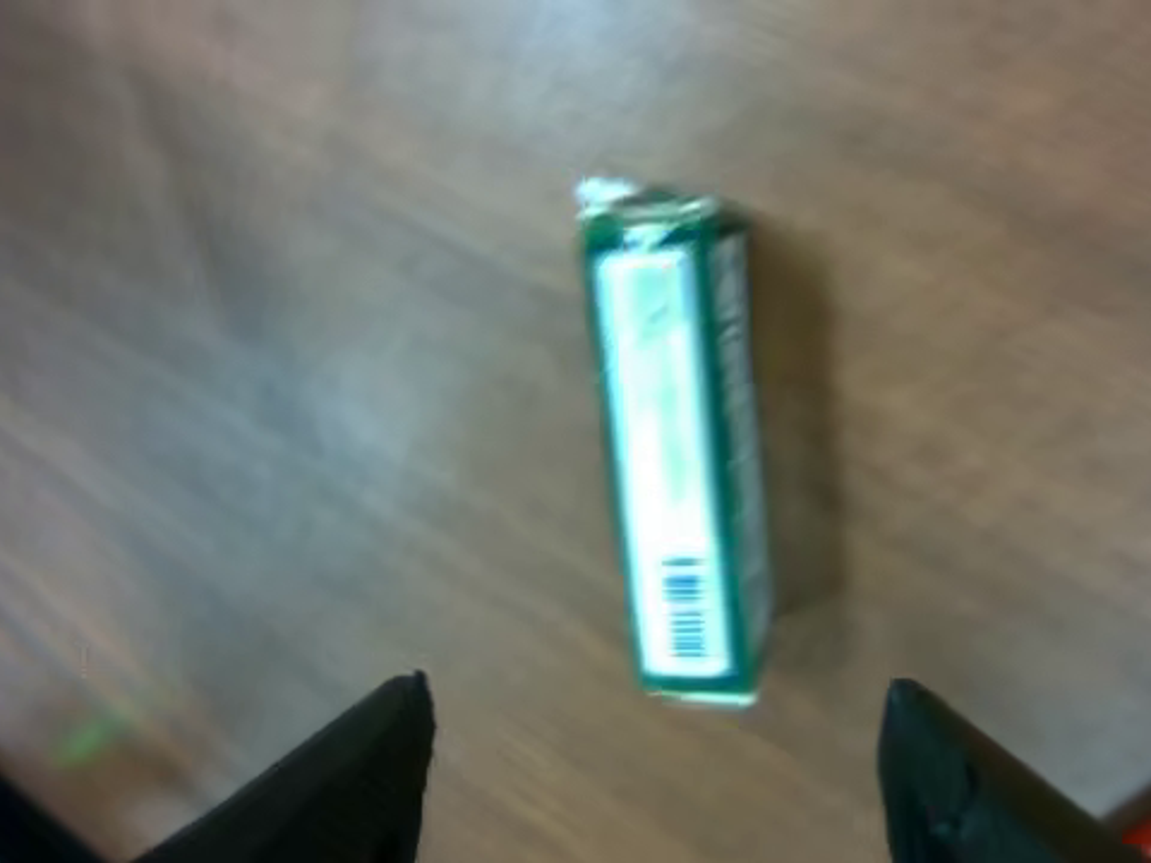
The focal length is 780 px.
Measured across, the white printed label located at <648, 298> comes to 0.8in.
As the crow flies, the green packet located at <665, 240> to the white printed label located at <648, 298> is 0.4in.
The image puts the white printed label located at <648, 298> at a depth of 5.5in.
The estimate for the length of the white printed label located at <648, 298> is 3.4in.
